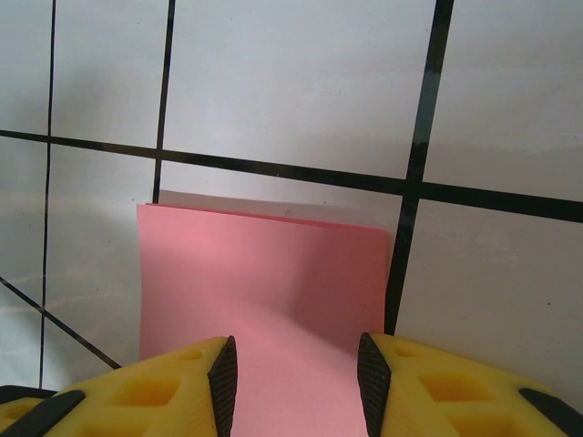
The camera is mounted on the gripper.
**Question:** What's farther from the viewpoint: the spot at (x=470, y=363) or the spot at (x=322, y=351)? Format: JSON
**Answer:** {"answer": "spot at (x=322, y=351)"}

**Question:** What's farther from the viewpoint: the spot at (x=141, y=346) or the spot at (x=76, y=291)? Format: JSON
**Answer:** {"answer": "spot at (x=76, y=291)"}

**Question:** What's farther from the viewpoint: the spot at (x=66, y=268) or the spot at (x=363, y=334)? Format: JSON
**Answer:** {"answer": "spot at (x=66, y=268)"}

